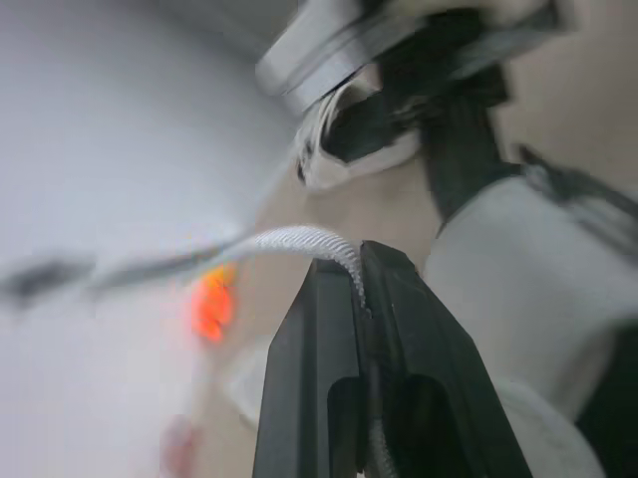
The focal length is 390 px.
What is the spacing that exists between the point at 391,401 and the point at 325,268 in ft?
0.09

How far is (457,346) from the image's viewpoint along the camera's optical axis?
0.06 metres

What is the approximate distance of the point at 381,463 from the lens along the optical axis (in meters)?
0.06

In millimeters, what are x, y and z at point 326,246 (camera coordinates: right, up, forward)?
(1, -2, 86)

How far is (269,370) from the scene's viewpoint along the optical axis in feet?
0.21

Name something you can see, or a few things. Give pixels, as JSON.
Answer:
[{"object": "white strap", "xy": [289, 239]}]

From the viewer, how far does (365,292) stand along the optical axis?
0.249 feet

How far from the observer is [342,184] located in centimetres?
49.6

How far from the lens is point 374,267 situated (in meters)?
0.08

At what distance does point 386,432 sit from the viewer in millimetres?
62

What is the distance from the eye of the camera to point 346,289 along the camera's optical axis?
2.93 inches

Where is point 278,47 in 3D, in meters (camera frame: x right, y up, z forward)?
(-0.014, 0.063, 0.129)
